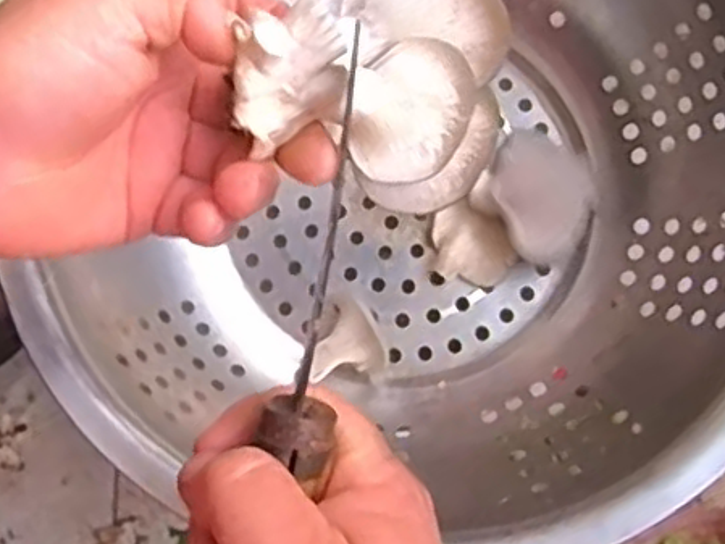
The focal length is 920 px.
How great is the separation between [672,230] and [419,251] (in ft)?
0.422

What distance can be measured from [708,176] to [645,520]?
180 millimetres

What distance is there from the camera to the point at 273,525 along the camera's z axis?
23.9cm

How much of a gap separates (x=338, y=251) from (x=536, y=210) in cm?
10.7

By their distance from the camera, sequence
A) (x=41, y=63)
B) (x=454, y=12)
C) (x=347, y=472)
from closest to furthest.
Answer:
(x=41, y=63) < (x=347, y=472) < (x=454, y=12)

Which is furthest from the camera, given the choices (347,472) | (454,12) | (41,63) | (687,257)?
(687,257)

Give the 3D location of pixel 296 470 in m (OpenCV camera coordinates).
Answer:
(-0.019, 0.056, 0.266)

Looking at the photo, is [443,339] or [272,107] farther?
[443,339]

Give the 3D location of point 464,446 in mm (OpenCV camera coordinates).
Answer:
(49, 85, 463)

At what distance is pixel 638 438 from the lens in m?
0.410

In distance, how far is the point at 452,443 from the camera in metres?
0.465

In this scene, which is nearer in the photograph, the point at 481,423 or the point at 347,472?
the point at 347,472

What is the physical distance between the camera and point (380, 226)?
50.3cm

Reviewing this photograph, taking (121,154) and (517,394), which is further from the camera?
(517,394)

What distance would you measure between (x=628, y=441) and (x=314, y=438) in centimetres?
19.6

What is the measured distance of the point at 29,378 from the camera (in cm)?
71.0

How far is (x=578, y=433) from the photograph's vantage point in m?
0.441

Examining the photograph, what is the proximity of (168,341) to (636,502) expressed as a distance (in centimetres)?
22.8

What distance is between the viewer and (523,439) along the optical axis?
45.6 centimetres

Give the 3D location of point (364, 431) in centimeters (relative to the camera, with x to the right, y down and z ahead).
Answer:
(0.0, 4.8, 28.0)

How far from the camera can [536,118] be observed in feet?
1.683

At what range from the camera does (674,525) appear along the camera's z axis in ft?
1.838

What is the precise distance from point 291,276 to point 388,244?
5.5 cm
